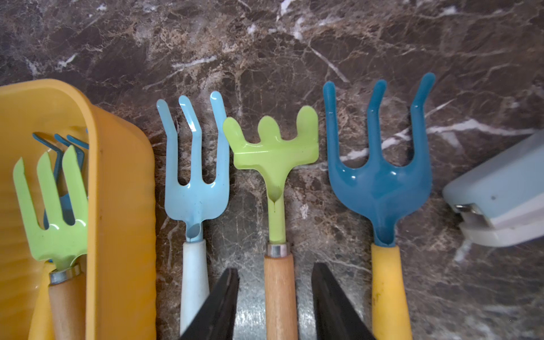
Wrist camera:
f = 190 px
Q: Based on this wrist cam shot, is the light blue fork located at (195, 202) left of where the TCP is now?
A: Yes
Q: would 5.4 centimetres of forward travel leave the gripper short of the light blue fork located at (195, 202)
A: Yes
